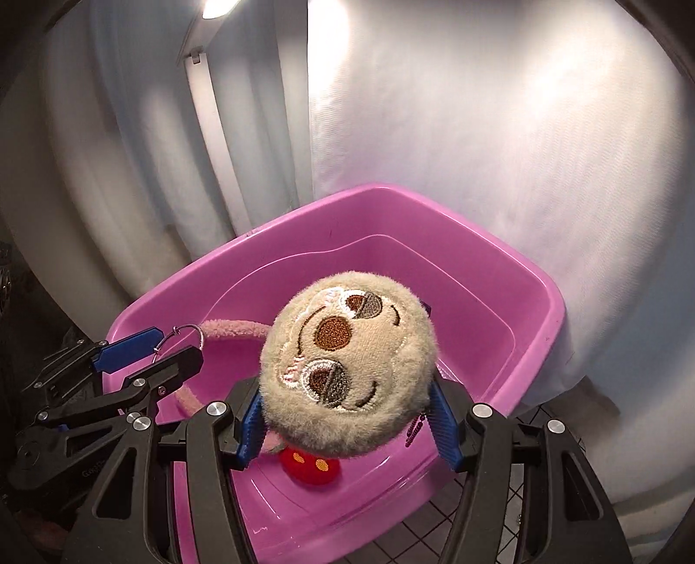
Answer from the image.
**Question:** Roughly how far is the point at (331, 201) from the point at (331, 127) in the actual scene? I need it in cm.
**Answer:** 8.1

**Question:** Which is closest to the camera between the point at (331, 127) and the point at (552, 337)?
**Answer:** point at (552, 337)

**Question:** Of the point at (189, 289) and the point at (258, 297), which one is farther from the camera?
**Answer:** point at (258, 297)

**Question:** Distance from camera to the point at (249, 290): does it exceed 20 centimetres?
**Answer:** Yes.

